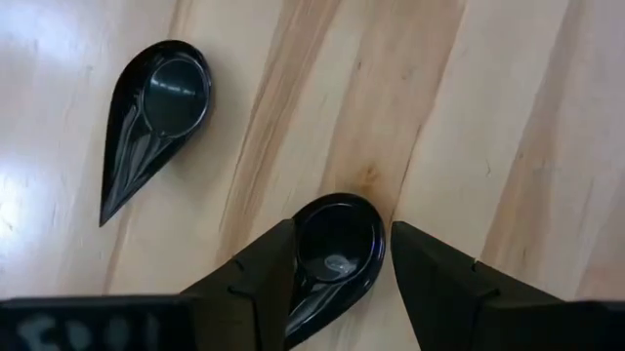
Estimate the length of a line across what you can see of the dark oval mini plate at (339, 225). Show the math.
Actual span ≈ 6.1 cm
Edge pixels: (333, 320), (341, 193)
Span in the image = √((341 − 333)² + (320 − 193)²) = 127 px
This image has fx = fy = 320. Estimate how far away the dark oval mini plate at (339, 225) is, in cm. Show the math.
Depth = focal length × actual span ÷ span in the image = 320 × 6.1 ÷ 127 = 15.4 cm
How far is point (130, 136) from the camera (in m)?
0.154
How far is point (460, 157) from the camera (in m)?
0.152
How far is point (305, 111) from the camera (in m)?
0.160
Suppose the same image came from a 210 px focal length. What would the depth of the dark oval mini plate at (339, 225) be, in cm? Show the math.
Depth = focal length × actual span ÷ span in the image = 210 × 6.1 ÷ 127 = 10.1 cm
